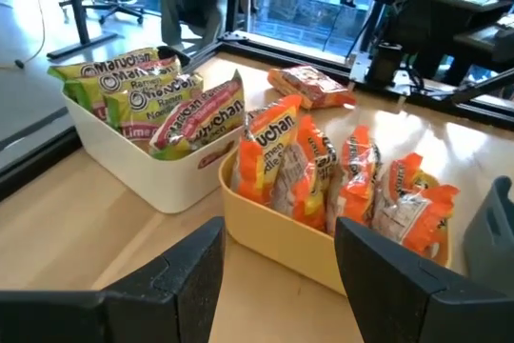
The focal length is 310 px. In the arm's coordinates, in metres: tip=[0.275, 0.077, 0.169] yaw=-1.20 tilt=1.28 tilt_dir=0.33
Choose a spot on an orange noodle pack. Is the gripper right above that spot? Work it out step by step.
Orange noodle pack: pixel (269, 123)
Going straight down, the gripper lands: below the picture
Gap right in the picture ≈ 0.018 m
Gap up in the picture ≈ 0.197 m
Picture right, in the arm's axes = (cos(yaw), sin(yaw)) = (cos(-1.20), sin(-1.20)) = (0.362, -0.932)
Picture up, in the arm's axes = (-sin(yaw), cos(yaw)) = (0.932, 0.362)
Move = gap right × picture right + gap up × picture up = 0.018 × (0.362, -0.932) + 0.197 × (0.932, 0.362) = (0.190, 0.055) m
Target = tip + move = (0.275, 0.077) + (0.190, 0.055) = (0.465, 0.132) m
Distance to move = √(0.190² + 0.055²) = 0.198 m
Lined up (within 0.02 m)? 0.198 ≥ 0.02, so no
